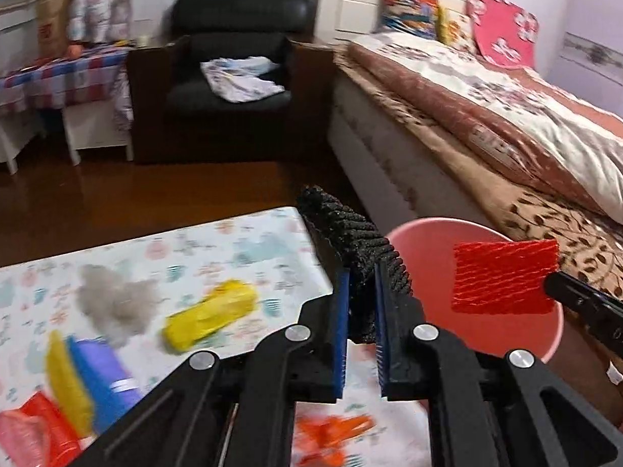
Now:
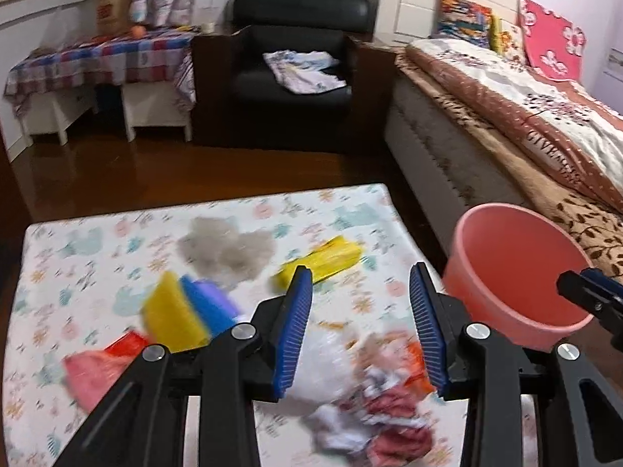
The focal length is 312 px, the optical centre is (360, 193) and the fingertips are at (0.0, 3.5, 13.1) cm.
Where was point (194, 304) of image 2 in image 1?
[77, 368]
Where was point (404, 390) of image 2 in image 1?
out of view
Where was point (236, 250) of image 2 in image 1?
[119, 304]
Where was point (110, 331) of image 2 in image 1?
[24, 389]
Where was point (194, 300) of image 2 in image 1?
[77, 363]
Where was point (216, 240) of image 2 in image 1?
[101, 292]
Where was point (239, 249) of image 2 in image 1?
[121, 303]
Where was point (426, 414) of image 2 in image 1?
out of view
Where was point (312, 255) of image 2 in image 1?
[203, 303]
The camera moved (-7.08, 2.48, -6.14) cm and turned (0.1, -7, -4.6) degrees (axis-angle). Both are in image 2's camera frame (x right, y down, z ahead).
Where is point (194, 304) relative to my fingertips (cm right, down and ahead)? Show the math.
Same point in image 1: (77, 368)
Lens distortion: too large to triangulate
Depth by eye ≈ 21.9 cm
Right of the camera ≈ -13.7 cm
Down from the camera ≈ 9.2 cm
From the fingertips = (right, down, depth) - fingertips = (-13.7, 9.2, 21.9) - (0.0, 3.5, 13.1) = (-13.7, 5.7, 8.8) cm
If I closed now, would that point be between the fingertips? no
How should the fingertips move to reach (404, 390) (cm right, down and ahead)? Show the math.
Same point in image 1: out of view, so can't triangulate
Depth by eye ≈ 18.9 cm
Right of the camera ≈ 3.1 cm
Down from the camera ≈ 14.1 cm
From the fingertips = (right, down, depth) - fingertips = (3.1, 14.1, 18.9) - (0.0, 3.5, 13.1) = (3.1, 10.6, 5.8) cm
If I closed now, would that point be between the fingertips? no
